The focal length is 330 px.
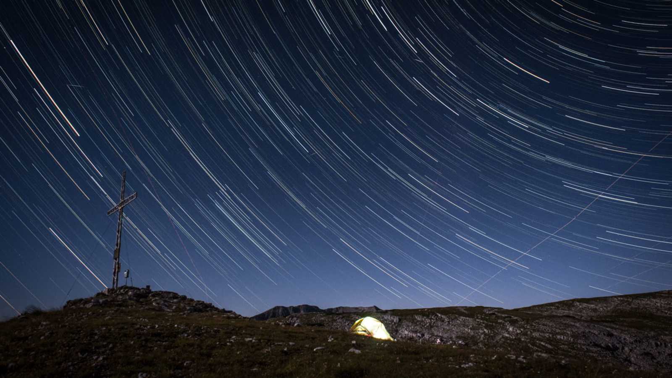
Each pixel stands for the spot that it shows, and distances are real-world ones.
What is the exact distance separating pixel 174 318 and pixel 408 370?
20657 mm

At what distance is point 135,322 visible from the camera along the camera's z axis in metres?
23.5

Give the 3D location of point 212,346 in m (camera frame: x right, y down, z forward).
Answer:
(-6.97, 8.86, 18.66)

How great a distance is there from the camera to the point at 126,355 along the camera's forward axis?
16.0 metres

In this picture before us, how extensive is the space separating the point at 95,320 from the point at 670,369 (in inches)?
2167

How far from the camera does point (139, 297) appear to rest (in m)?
38.1

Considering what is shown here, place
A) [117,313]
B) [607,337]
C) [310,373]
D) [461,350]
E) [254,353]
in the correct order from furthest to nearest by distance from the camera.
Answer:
[607,337] > [117,313] > [461,350] > [254,353] > [310,373]

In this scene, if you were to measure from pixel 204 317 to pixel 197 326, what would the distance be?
861 cm

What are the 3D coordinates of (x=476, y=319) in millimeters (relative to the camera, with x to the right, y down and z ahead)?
(20820, 19326, 49094)

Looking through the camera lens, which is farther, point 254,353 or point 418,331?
point 418,331

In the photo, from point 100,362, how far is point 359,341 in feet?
49.2

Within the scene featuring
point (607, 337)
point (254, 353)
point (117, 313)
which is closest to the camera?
point (254, 353)

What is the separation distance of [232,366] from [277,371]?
7.58 feet

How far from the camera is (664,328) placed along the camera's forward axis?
49.3 m

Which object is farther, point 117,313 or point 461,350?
point 117,313

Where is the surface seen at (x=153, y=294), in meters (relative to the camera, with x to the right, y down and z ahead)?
(-22.22, 12.78, 40.25)

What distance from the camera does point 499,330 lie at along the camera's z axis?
4412 cm

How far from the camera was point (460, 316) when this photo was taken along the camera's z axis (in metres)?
51.3

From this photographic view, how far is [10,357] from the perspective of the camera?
49.9ft

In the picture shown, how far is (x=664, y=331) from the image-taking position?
47.5 metres

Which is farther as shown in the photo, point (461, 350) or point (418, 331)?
point (418, 331)

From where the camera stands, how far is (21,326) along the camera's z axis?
71.3 ft

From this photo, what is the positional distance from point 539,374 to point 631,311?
6625cm
